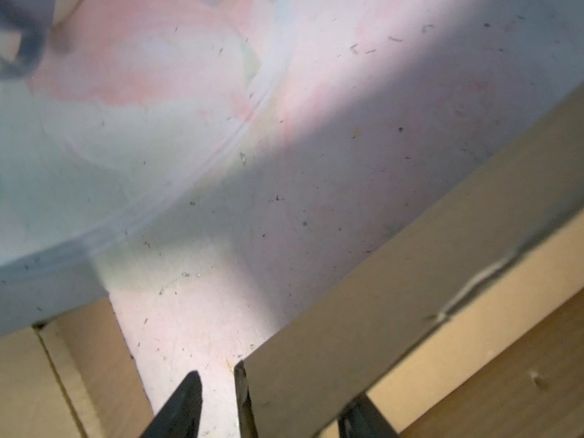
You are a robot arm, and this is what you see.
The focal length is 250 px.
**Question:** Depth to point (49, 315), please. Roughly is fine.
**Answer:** roughly 15 cm

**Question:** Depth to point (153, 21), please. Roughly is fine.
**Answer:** roughly 17 cm

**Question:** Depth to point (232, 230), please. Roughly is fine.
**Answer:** roughly 18 cm

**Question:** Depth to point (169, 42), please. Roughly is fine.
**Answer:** roughly 17 cm

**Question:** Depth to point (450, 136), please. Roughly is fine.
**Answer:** roughly 20 cm

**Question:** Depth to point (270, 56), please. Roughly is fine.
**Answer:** roughly 18 cm

